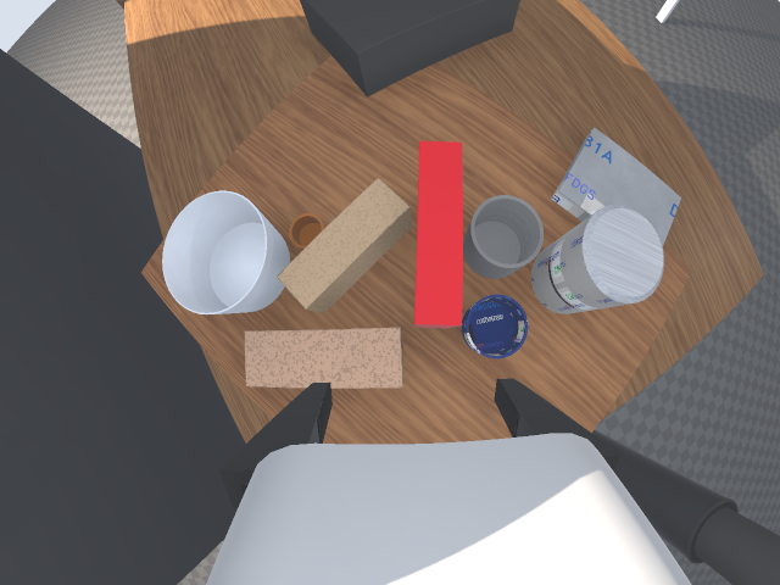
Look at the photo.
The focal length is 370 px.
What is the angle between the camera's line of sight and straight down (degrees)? 8°.
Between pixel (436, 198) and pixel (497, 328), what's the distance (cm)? 14 cm.
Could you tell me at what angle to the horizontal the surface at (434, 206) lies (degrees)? 0°.
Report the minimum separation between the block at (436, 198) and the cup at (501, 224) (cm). 1 cm.
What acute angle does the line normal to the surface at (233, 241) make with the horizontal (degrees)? 90°.
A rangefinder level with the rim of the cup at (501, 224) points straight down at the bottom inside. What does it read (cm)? 6 cm.
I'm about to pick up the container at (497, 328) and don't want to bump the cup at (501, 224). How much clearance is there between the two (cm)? 2 cm.
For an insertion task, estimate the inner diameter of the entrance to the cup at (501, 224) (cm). 5 cm.
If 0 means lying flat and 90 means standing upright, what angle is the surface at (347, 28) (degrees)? 0°.
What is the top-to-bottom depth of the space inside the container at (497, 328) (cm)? 3 cm.
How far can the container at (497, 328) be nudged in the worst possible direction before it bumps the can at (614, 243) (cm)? 3 cm.
